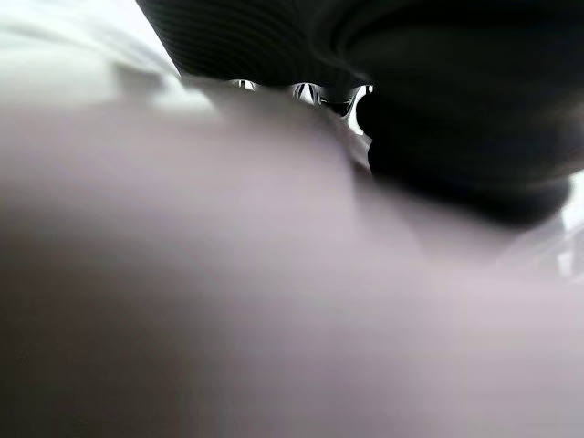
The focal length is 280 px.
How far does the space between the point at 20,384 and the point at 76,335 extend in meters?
0.015

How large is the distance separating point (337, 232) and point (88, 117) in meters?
0.085

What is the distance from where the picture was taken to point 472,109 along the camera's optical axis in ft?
0.201

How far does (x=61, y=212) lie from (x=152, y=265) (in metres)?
0.028

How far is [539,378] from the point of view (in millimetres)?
80

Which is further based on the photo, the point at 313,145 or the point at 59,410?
the point at 313,145

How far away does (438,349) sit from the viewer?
78mm

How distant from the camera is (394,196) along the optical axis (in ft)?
0.319

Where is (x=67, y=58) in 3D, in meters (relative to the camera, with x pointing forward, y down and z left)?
(0.123, -0.076, 0.100)

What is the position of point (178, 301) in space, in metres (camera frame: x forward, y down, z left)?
(0.072, 0.017, 0.030)

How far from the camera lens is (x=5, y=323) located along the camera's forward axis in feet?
0.216

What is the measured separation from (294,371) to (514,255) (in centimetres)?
8.0

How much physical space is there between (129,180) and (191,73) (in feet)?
0.167

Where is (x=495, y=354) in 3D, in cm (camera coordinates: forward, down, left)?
(8.0, 3.3, -5.5)

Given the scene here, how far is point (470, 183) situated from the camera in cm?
8.3

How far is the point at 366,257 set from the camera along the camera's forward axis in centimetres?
8.4

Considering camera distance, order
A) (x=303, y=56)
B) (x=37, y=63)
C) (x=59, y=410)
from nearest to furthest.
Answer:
(x=59, y=410) → (x=303, y=56) → (x=37, y=63)

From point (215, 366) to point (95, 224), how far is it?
0.160 ft

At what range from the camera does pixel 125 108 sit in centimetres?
9.4

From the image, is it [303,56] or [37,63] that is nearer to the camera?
[303,56]

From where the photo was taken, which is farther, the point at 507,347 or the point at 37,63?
the point at 37,63

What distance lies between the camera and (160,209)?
0.080 meters

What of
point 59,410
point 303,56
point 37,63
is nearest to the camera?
point 59,410
